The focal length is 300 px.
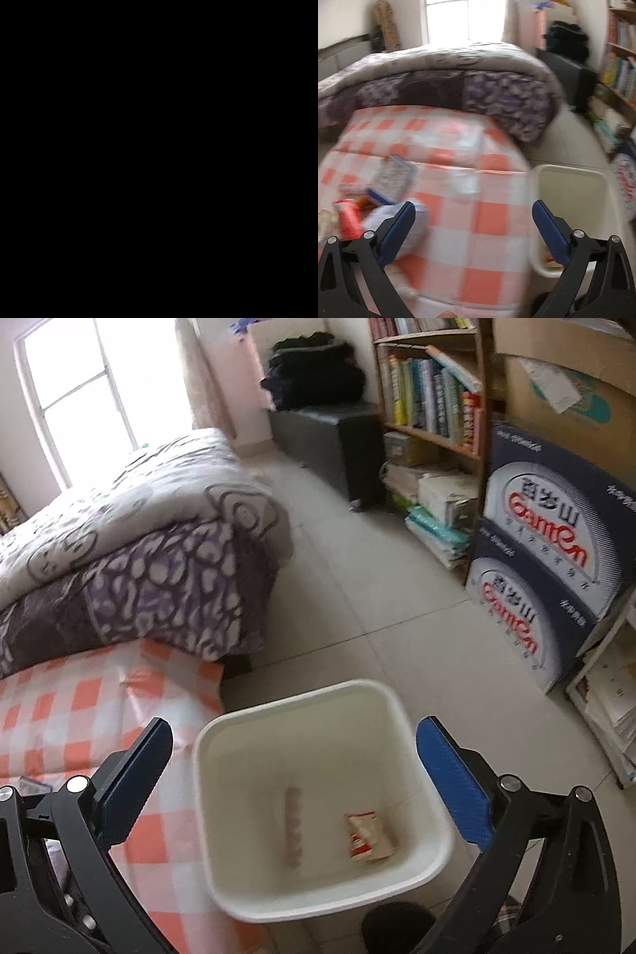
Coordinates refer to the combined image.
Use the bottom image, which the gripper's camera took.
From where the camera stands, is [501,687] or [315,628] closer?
[501,687]

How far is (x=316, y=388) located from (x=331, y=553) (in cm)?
100.3

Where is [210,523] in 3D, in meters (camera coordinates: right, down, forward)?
(-0.176, -0.189, 0.456)

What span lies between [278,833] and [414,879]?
0.970 ft

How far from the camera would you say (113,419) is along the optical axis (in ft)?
4.83

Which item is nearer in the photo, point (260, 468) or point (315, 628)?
point (315, 628)

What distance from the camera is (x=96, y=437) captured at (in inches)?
59.76

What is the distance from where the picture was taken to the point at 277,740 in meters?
0.35

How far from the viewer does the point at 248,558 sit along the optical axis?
0.50 meters

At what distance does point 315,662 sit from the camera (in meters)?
0.68

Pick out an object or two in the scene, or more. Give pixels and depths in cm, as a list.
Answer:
- wrapper [370,837]: 37.2 cm
- white bin [247,734]: 32.6 cm

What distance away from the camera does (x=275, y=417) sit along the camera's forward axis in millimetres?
1606

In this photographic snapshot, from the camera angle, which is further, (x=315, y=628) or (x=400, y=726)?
(x=315, y=628)

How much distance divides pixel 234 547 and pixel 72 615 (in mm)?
323

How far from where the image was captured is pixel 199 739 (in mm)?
295

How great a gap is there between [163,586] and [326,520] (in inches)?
32.56

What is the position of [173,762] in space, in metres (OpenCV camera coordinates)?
(-0.153, 0.137, 0.279)

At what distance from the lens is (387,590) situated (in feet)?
2.64
